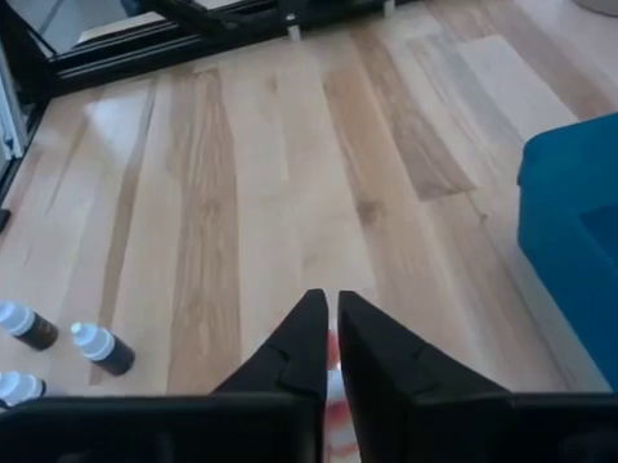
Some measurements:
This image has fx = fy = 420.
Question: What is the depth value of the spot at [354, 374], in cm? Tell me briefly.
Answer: About 8.8 centimeters from the camera.

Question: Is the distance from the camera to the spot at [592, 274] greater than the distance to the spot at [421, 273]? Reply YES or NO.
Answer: NO

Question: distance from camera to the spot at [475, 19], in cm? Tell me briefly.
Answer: It's 42.6 centimeters away.

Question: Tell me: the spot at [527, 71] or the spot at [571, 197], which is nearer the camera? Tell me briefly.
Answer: the spot at [571, 197]

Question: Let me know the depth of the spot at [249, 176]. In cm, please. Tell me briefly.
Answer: Its depth is about 34.2 centimeters.

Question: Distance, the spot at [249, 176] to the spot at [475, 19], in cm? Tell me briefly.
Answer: Roughly 28.7 centimeters.

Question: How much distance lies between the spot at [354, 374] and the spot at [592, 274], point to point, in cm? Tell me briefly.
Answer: About 14.7 centimeters apart.

